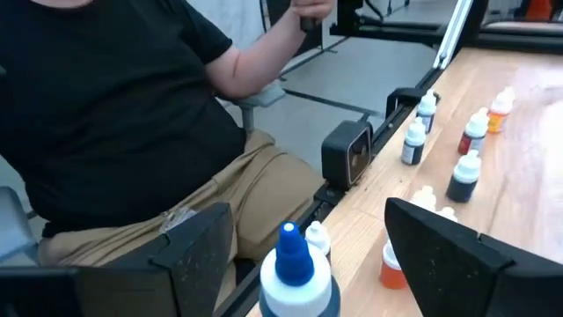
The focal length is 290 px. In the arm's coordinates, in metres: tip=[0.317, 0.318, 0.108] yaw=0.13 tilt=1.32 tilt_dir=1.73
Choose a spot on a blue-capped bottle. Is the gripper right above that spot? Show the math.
Blue-capped bottle: pixel (296, 275)
Spot straight below the gripper: below the picture
Offset right in the picture ≈ -0.008 m
Offset up in the picture ≈ -0.020 m (measured parallel to the ground, though from here the point appears above the landing spot)
Picture right, in the arm's axes = (cos(yaw), sin(yaw)) = (cos(0.13), sin(0.13)) = (0.992, 0.130)
Picture up, in the arm's axes = (-sin(yaw), cos(yaw)) = (-0.130, 0.992)
Move = offset right × picture right + offset up × picture up = -0.008 × (0.992, 0.130) + (-0.020) × (-0.130, 0.992) = (-0.005, -0.021) m
New position = tip + move = (0.317, 0.318) + (-0.005, -0.021) = (0.312, 0.297) m
Distance to move = √((-0.005)² + (-0.021)²) = 0.022 m
Lined up (within 0.02 m)? 0.022 ≥ 0.02, so no
